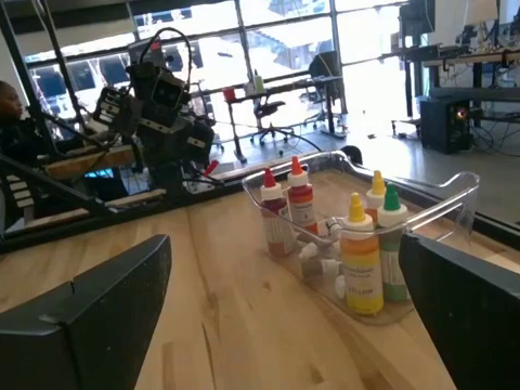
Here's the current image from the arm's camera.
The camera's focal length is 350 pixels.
Question: Right or left: which way to slide the gripper toward the green cap?
Answer: Right.

Question: Is the red-labelled bottle seen at column 277, row 228 within a radius of 90 cm around the gripper fingertips?
Answer: Yes.

Question: Going 10 cm along the direction the fingers point: short of the green cap still?
Answer: Yes.

